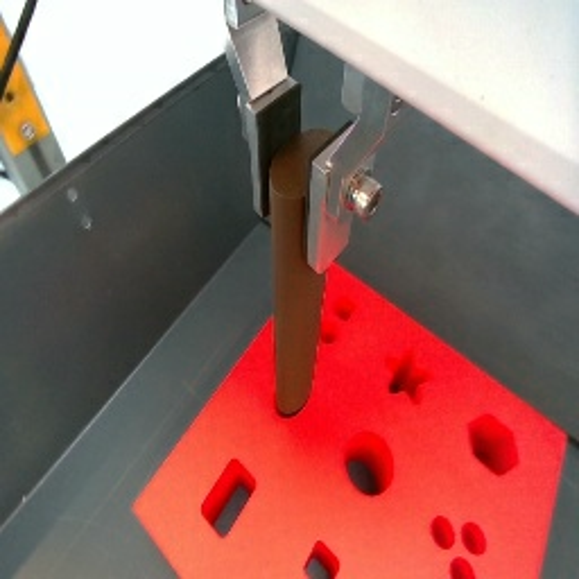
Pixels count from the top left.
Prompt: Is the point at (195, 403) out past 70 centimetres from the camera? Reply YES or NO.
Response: NO

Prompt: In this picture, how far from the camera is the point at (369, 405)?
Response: Close to 27.4 centimetres.

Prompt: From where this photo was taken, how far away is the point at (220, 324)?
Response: Roughly 36.9 centimetres.

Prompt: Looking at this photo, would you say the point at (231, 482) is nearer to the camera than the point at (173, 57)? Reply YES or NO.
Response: YES

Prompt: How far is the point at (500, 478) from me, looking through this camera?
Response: Maybe 24.9 centimetres.

